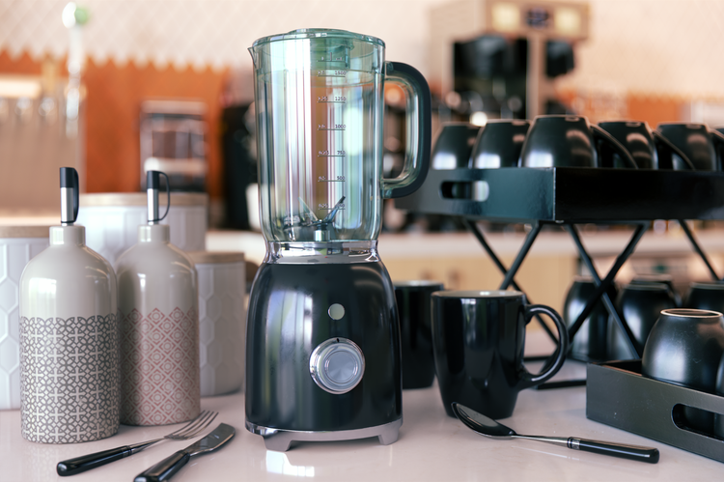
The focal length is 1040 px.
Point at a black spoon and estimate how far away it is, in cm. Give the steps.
Location: (569, 442)
Edges: (455, 413), (657, 460)
Span in the image = sqrt((657 - 455)**2 + (460 - 413)**2) = 207 px
Actual span ~ 19.2 cm
Distance = focal length * actual span / span in the image = 1040 * 19.2 / 207 = 96.5 cm
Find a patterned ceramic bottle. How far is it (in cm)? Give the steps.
Location: (69, 335)
Edges: (68, 167), (69, 441)
Span in the image = sqrt((69 - 68)**2 + (441 - 167)**2) = 274 px
Actual span ~ 25.5 cm
Distance = focal length * actual span / span in the image = 1040 * 25.5 / 274 = 96.8 cm
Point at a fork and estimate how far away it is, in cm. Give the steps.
Location: (133, 449)
Edges: (58, 472), (216, 414)
Span in the image = sqrt((216 - 58)**2 + (472 - 414)**2) = 168 px
Actual span ~ 14.9 cm
Distance = focal length * actual span / span in the image = 1040 * 14.9 / 168 = 92.2 cm
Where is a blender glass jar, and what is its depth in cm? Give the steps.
Location: (329, 135)
Edges: (327, 241), (333, 31)
Span in the image = sqrt((333 - 327)**2 + (241 - 31)**2) = 210 px
Actual span ~ 21.3 cm
Distance = focal length * actual span / span in the image = 1040 * 21.3 / 210 = 105.5 cm
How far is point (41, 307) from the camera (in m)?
0.960
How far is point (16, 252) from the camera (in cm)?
107.0
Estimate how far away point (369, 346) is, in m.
0.967
